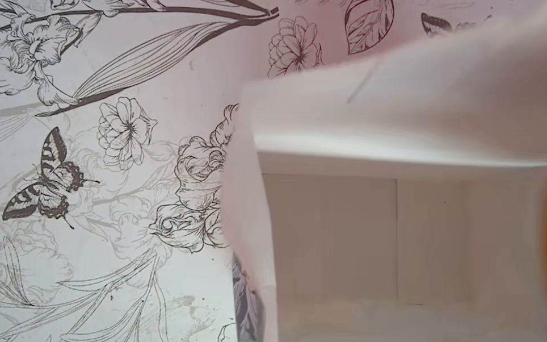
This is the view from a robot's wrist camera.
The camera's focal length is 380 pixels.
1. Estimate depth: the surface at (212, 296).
about 0.35 m
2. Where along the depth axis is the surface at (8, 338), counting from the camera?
about 0.34 m
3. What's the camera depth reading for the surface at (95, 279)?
about 0.35 m
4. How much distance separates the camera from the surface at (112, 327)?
about 0.35 m
